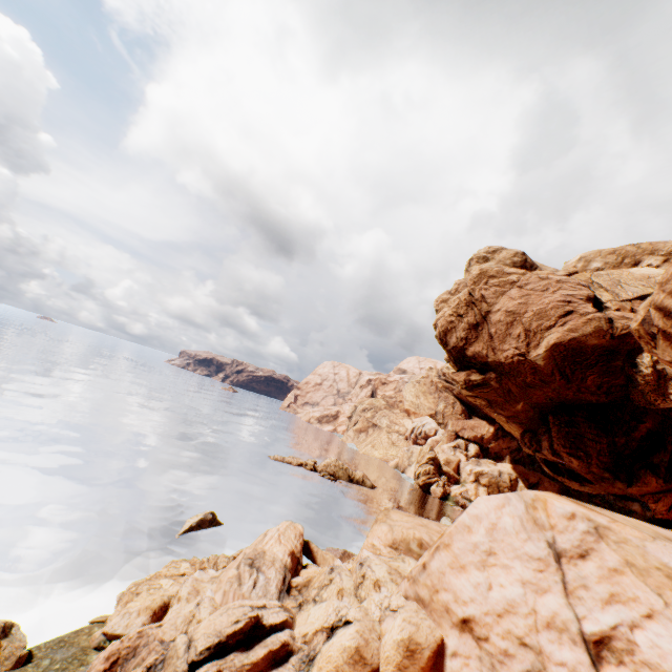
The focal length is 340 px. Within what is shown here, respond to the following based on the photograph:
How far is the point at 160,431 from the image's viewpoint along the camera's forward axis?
47.5 meters

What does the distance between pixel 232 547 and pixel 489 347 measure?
103 feet

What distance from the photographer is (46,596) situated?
14.6m

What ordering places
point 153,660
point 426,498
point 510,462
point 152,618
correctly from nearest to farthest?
point 153,660, point 152,618, point 426,498, point 510,462

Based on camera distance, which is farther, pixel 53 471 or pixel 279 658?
pixel 53 471

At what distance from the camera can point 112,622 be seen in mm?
12125

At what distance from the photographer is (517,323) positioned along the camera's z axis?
35.1m

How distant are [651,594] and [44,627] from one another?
2017 centimetres

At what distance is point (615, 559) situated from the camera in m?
8.13

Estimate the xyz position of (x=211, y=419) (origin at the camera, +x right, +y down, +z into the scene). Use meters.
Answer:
(-25.44, 17.06, 68.69)

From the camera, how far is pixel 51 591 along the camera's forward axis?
15.0m

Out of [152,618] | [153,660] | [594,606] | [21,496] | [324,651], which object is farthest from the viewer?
[21,496]

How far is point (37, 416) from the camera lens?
37.5m

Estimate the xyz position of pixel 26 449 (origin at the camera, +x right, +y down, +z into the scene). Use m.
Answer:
(-26.04, 9.59, 28.30)

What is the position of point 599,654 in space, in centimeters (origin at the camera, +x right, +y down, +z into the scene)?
(578, 700, 738)

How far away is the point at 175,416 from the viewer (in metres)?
60.8

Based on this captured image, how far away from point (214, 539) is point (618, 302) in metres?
40.8

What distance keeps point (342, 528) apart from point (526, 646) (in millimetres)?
27366

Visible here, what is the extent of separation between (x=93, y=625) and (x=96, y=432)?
30.1 metres

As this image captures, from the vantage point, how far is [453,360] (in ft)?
148

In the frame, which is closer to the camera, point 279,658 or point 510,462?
point 279,658

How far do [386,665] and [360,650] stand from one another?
705 millimetres

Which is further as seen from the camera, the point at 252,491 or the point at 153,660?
the point at 252,491
